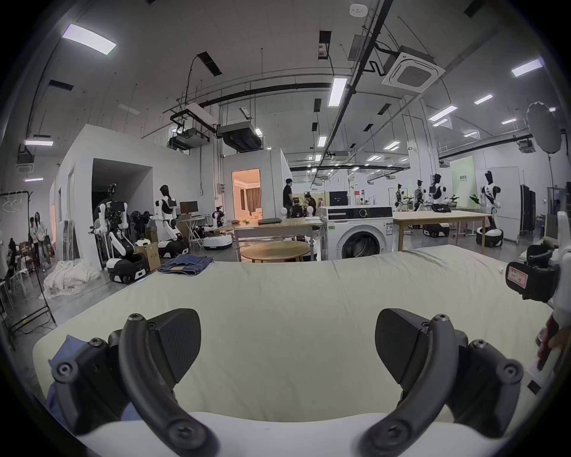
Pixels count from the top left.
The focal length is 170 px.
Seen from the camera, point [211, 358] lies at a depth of 276mm.
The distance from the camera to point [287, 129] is 7913mm.
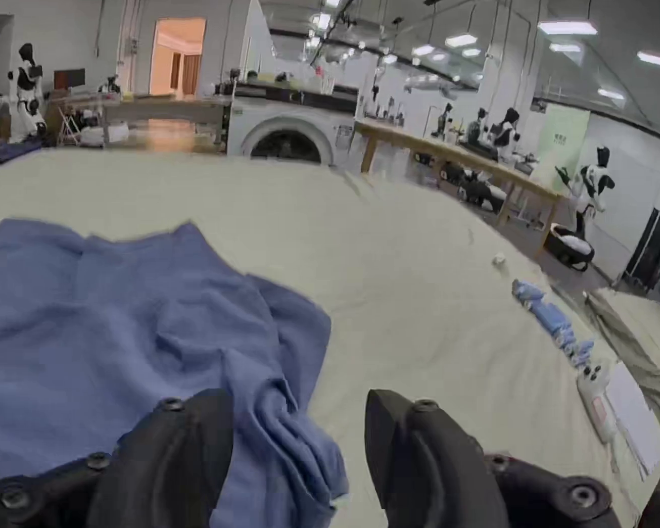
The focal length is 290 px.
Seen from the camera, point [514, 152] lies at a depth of 3416mm.
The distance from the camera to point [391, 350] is 296mm.
